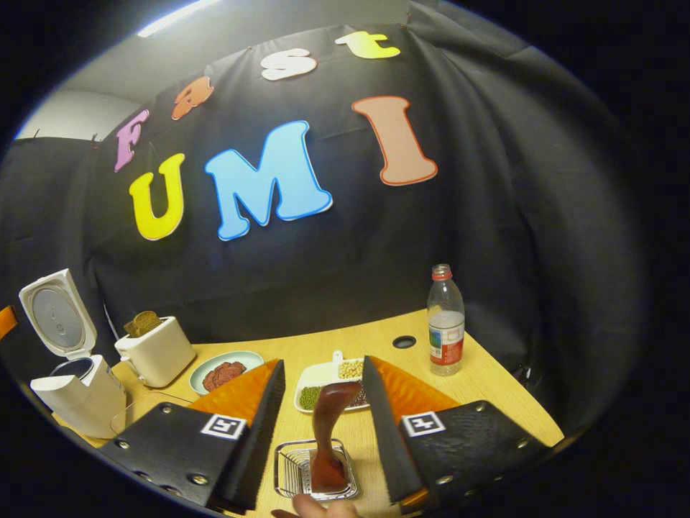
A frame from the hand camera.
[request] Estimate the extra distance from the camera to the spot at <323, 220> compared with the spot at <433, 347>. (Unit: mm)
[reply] 219 millimeters
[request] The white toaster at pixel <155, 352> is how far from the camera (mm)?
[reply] 389 millimeters
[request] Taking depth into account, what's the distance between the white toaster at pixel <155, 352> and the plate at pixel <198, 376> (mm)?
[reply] 134 millimeters
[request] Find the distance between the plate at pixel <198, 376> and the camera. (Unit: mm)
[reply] 417 millimeters
